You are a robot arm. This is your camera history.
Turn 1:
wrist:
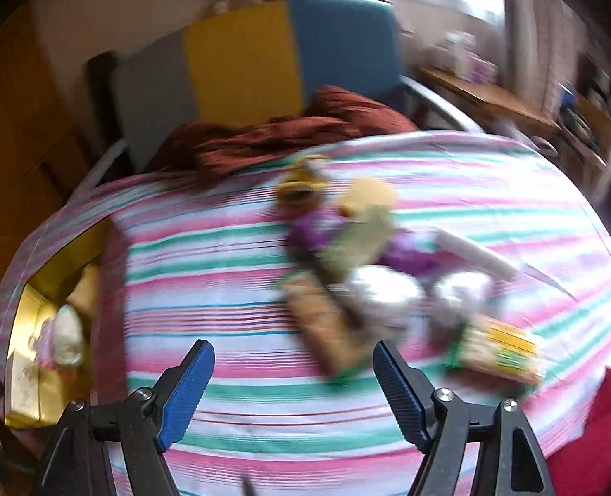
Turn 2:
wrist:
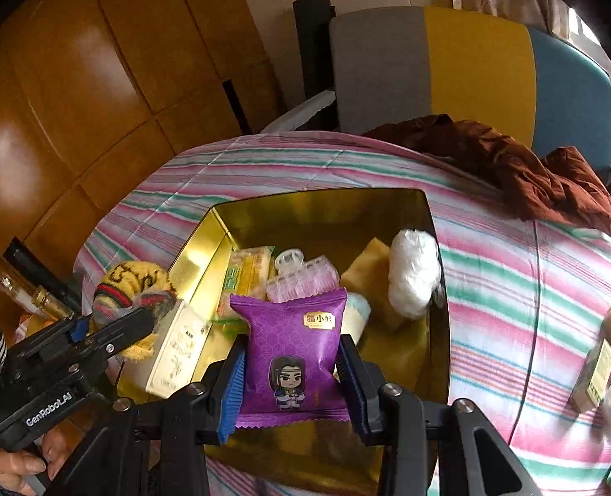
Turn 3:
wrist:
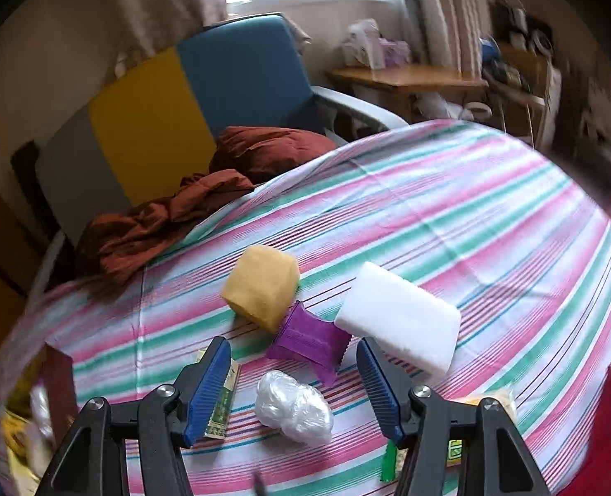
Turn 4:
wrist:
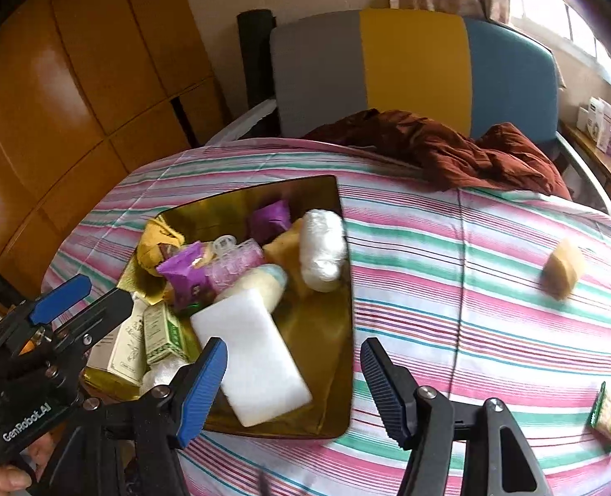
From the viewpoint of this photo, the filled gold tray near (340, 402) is 177 millimetres away.
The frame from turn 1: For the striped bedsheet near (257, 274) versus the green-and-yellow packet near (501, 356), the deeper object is the striped bedsheet.
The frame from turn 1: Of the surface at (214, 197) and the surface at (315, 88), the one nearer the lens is the surface at (214, 197).
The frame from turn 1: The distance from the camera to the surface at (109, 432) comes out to 45 millimetres.
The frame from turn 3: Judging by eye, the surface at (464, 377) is 154 millimetres from the camera.
